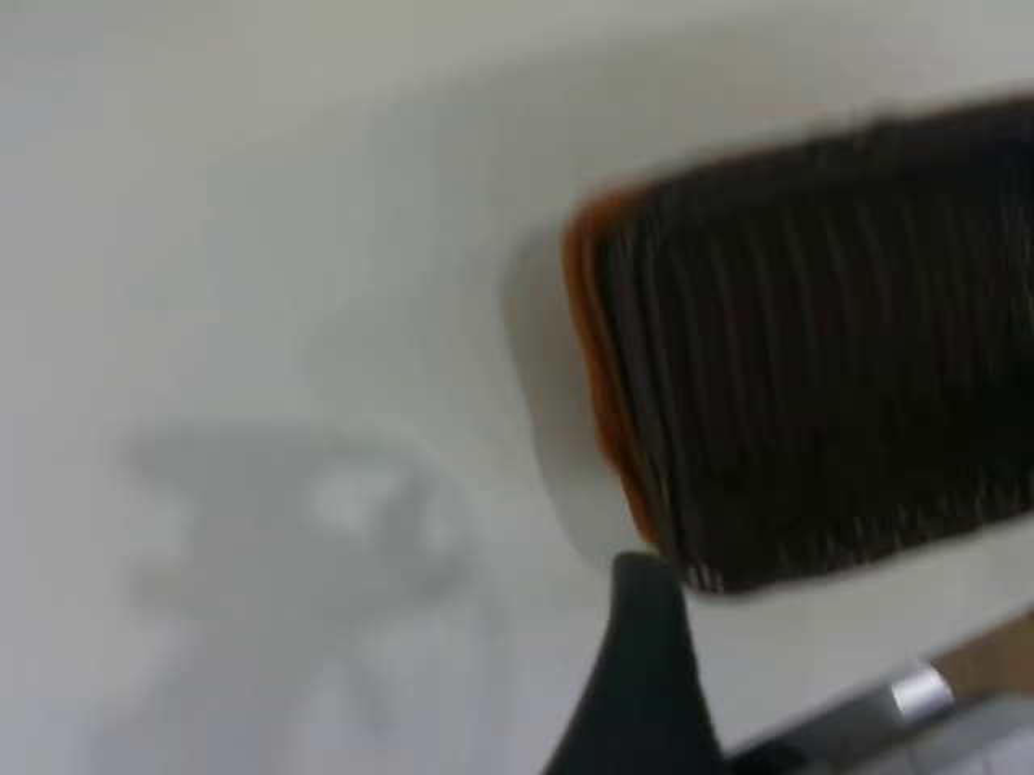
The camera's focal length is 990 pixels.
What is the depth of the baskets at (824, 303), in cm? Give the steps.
Real size ≈ 21.1 cm
Opposite edges: (787, 143), (884, 559)
Size in the image = √((884 - 787)² + (559 - 143)²) = 427 px
Depth = focal length × real size / size in the image = 990 × 21.1 / 427 = 48.9 cm
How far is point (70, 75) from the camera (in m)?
0.53
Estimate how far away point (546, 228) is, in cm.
57.5
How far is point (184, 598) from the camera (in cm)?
52.1
